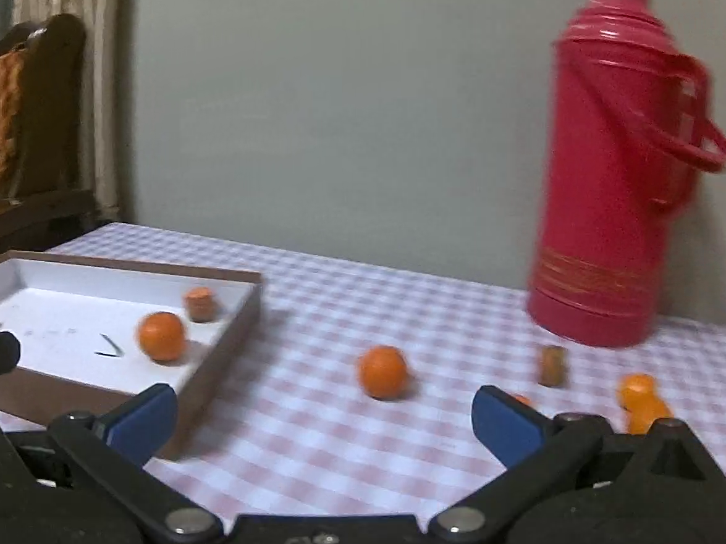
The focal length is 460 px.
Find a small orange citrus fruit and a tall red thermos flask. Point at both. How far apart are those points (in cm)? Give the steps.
Small orange citrus fruit: pixel (384, 375), depth ≈ 31.5 cm
Tall red thermos flask: pixel (658, 93), depth ≈ 30.7 cm
Difference in the image plane ≈ 34.6 cm
Depth difference = 31.5 - 30.7 = 0.8 cm
Total distance = √(difference in the image plane² + depth difference²) = √(34.6² + 0.8²) = 34.6 cm
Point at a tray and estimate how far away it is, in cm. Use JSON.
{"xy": [58, 302], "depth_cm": 44.2}
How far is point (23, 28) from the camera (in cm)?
68.1
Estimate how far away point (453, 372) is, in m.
0.360
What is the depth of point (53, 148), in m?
0.698
